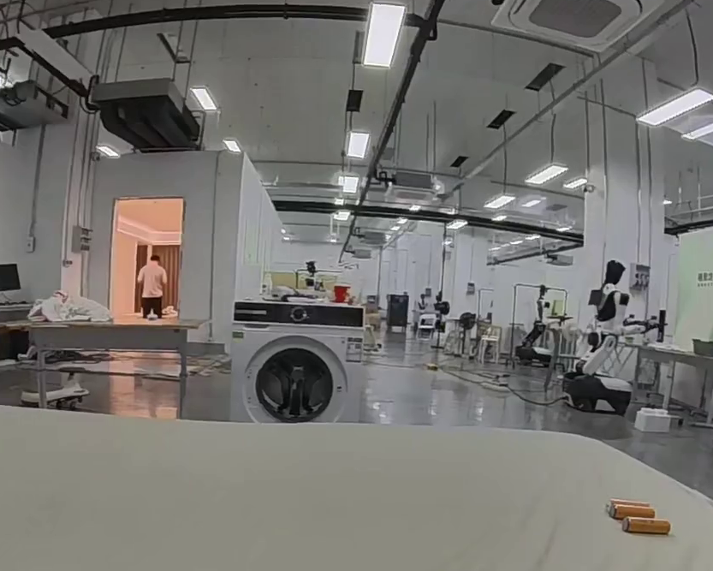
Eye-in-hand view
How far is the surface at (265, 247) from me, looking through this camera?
Roughly 840.8 centimeters.
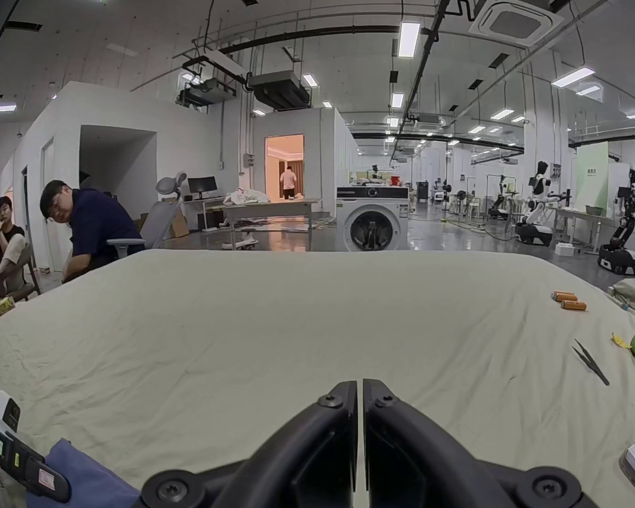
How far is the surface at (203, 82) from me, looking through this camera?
Roughly 509.3 centimeters.
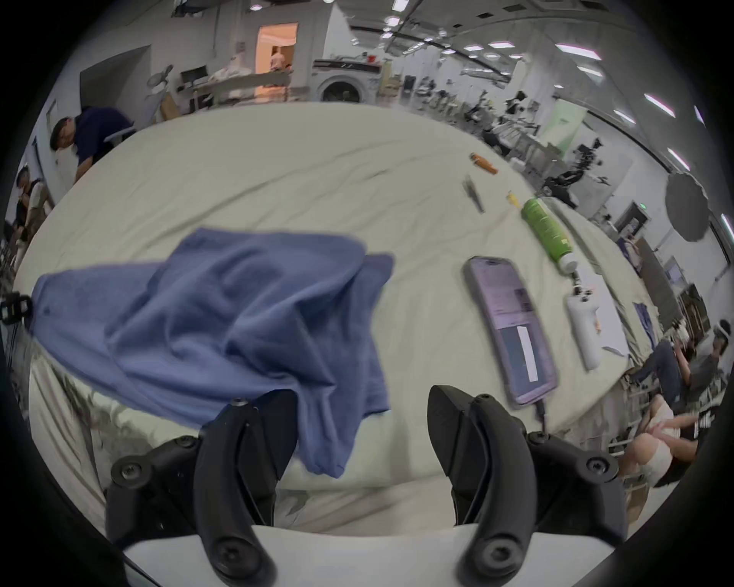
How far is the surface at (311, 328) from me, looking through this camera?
Roughly 16.1 centimeters.
